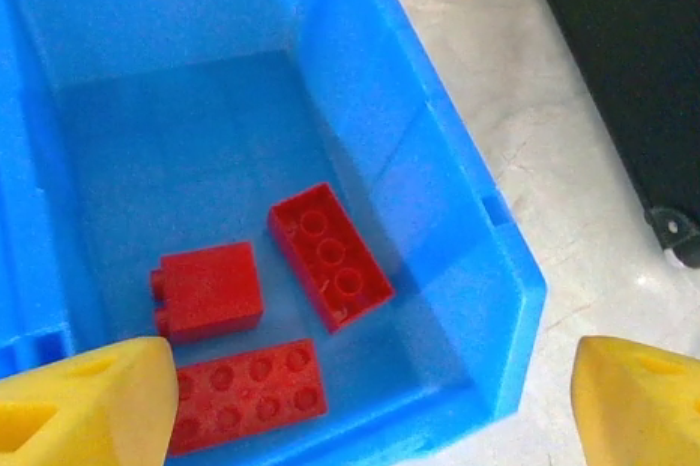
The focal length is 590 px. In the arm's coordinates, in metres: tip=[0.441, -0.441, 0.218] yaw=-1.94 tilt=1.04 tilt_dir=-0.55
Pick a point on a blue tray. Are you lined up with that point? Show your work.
Blue tray: pixel (392, 86)
Going straight down, the gripper lands at: (245, 462)
Offset right in the picture ≈ 0.037 m
Offset up in the picture ≈ 0.133 m
Picture right, in the arm's axes = (cos(yaw), sin(yaw)) = (cos(-1.94), sin(-1.94)) = (-0.361, -0.933)
Picture up, in the arm's axes = (-sin(yaw), cos(yaw)) = (0.933, -0.361)
Move = offset right * picture right + offset up * picture up = 0.037 * (-0.361, -0.933) + 0.133 * (0.933, -0.361) = (0.111, -0.083) m
Goal = tip + move = (0.441, -0.441) + (0.111, -0.083) = (0.552, -0.524) m
Length of the move = sqrt(0.111^2 + (-0.083)^2) = 0.139 m
Lined up (within 0.02 m)? 0.139 >= 0.02, so no
